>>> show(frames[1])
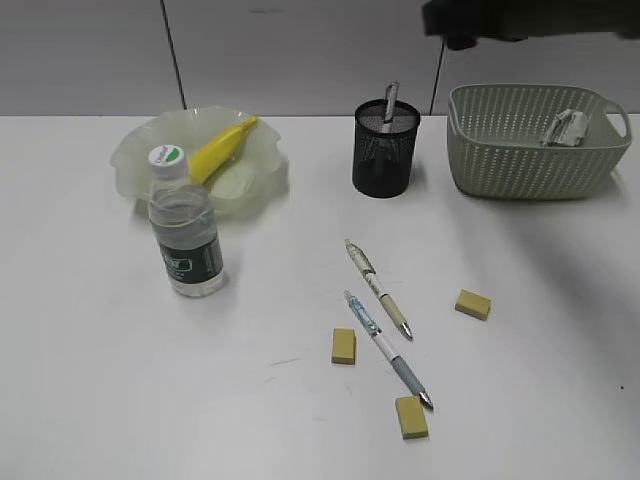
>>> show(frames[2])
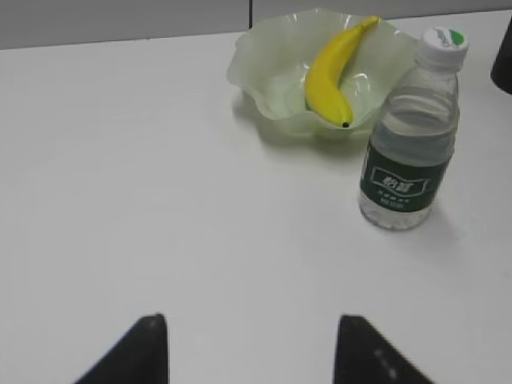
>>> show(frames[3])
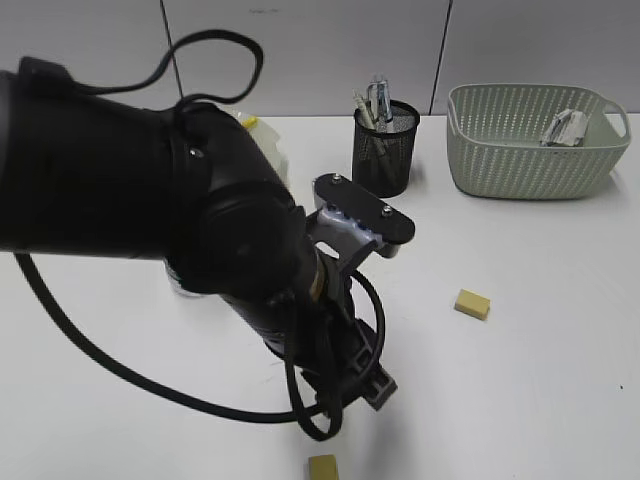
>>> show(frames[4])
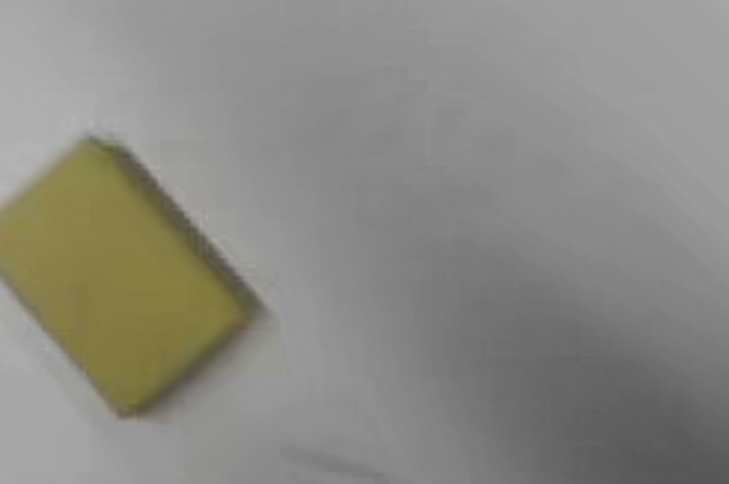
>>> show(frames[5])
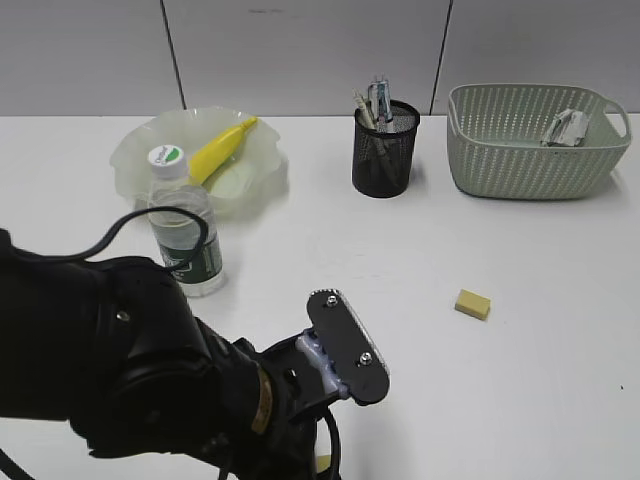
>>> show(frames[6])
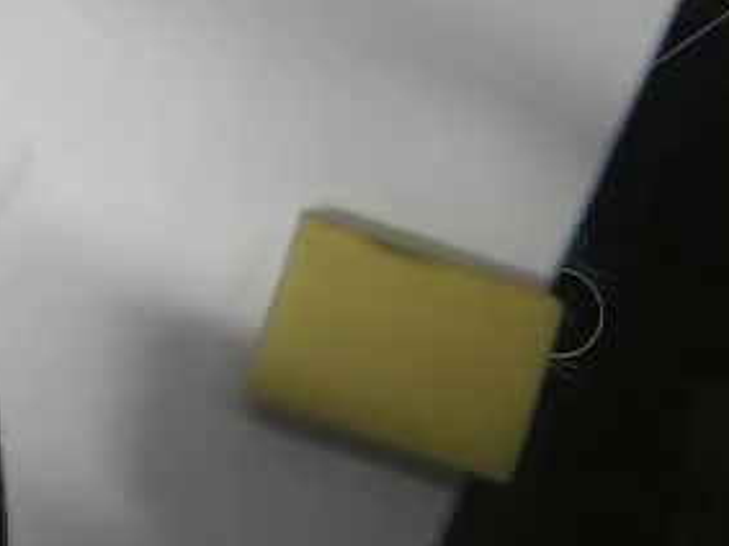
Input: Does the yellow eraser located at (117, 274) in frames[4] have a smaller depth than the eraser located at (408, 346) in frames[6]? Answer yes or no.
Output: no
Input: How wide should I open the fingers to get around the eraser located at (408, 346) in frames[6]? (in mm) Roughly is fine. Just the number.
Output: 31
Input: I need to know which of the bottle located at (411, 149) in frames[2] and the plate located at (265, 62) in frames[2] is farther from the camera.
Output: plate
